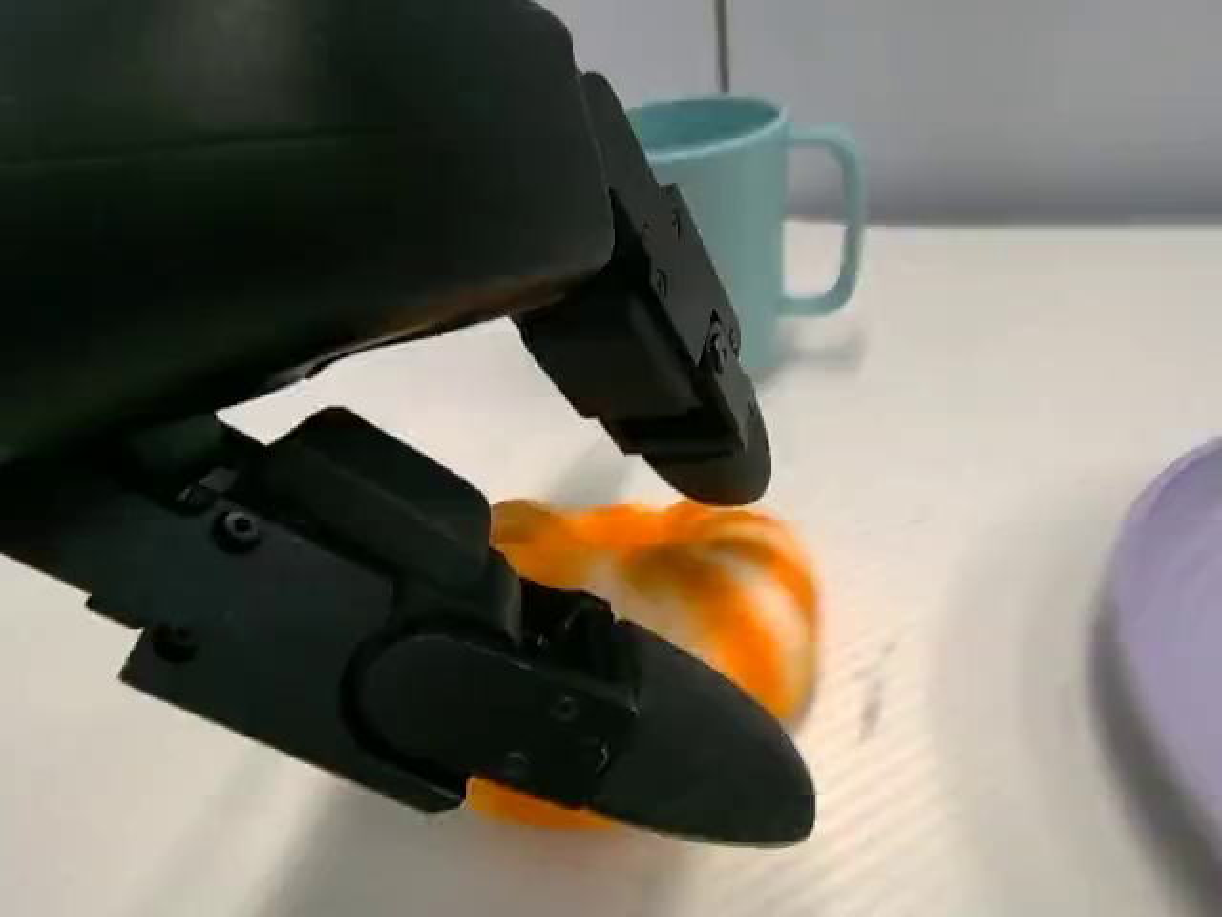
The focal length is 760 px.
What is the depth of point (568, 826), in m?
0.167
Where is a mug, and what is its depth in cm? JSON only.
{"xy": [722, 148], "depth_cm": 23.8}
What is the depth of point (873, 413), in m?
0.283
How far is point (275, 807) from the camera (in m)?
0.183
